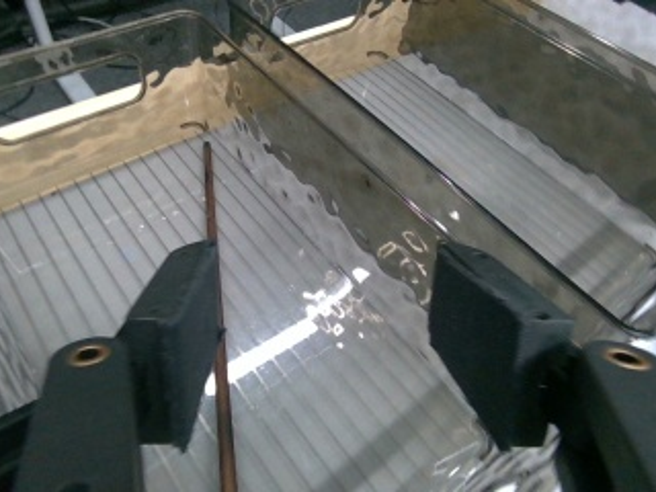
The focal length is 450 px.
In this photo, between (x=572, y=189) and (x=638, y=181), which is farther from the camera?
(x=572, y=189)

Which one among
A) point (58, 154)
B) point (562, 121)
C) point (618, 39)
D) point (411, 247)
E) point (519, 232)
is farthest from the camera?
point (618, 39)

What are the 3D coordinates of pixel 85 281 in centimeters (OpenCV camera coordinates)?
(-12.3, 1.8, 21.4)

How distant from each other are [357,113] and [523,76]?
15.8 cm

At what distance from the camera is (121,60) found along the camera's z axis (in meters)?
0.229

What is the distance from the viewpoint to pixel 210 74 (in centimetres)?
25.8

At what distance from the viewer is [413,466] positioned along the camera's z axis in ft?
0.637

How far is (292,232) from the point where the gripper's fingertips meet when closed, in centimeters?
14.1

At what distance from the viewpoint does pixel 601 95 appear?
0.278m

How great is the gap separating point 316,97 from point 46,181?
16.1 centimetres

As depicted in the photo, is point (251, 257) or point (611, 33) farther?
point (611, 33)

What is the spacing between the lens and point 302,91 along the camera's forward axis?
9.01 inches

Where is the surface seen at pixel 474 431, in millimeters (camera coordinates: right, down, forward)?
(66, 84, 207)

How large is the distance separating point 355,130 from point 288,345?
0.108 m

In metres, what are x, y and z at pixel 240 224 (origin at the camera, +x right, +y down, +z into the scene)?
(-0.050, -0.012, 0.251)

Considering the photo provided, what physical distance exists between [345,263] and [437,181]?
70 mm

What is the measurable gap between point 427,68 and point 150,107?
21.6cm

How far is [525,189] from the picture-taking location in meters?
0.307

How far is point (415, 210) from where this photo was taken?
18.1 centimetres

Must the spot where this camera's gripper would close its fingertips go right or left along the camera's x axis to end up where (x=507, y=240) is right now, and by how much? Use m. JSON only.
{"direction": "right", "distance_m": 0.069}

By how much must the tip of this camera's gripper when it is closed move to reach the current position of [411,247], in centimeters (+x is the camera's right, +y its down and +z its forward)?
(3.6, -0.7, 7.9)

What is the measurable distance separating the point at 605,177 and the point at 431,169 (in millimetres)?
179

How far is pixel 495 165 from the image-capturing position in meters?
0.317

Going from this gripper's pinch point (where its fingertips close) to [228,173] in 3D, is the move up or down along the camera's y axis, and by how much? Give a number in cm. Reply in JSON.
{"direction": "up", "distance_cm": 5.2}

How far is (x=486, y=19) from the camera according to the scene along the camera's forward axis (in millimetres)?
305

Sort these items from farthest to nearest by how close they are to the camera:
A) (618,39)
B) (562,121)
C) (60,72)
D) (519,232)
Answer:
1. (618,39)
2. (562,121)
3. (519,232)
4. (60,72)
